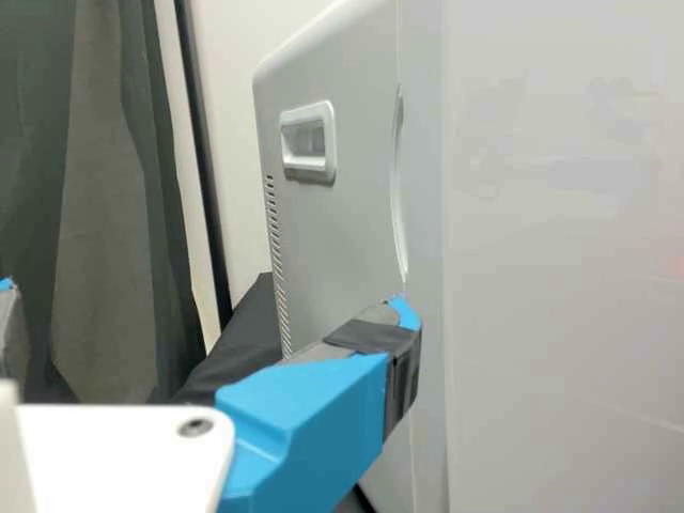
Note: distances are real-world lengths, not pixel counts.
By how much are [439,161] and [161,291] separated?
3.075ft

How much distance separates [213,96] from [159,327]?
777mm

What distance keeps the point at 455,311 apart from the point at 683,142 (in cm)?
13.4

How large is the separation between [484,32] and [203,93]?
1.43m

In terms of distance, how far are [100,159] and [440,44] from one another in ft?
2.82

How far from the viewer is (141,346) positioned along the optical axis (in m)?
0.98

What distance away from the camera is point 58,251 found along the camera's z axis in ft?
2.72

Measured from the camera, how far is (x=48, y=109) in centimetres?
81.8

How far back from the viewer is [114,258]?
923 mm

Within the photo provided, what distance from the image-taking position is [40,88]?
31.70 inches

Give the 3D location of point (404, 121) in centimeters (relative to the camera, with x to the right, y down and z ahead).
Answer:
(3.2, -6.8, 23.6)

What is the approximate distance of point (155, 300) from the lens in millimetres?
1017

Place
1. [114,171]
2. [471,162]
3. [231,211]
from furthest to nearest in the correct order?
1. [231,211]
2. [114,171]
3. [471,162]

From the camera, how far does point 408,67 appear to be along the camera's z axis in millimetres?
225

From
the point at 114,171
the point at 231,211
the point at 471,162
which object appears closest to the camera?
the point at 471,162

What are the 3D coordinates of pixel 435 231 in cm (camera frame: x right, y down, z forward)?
(4.5, -1.3, 22.5)

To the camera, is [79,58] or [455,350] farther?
[79,58]

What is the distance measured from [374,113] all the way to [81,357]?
31.92 inches

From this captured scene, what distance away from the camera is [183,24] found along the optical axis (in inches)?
56.55

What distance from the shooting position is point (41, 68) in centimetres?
80.7

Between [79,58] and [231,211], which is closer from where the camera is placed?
[79,58]

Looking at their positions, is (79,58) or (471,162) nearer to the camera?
(471,162)

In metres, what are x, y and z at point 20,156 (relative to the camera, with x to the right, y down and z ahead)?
(-0.509, -0.163, 0.775)
